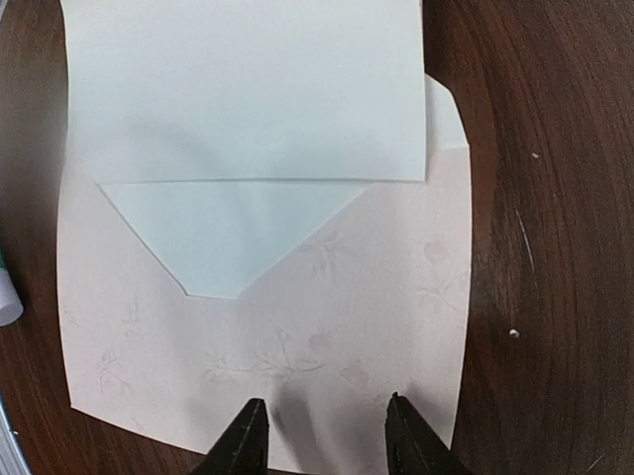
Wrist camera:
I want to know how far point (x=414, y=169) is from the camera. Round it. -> Around 10 centimetres.
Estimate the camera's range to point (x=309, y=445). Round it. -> The camera is 10 centimetres from point (x=309, y=445).
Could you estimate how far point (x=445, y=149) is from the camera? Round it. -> Around 9 centimetres.
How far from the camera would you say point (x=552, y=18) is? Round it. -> 9 centimetres, roughly.
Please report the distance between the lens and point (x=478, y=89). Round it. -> Looks like 9 centimetres.
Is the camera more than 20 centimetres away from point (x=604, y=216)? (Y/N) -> N
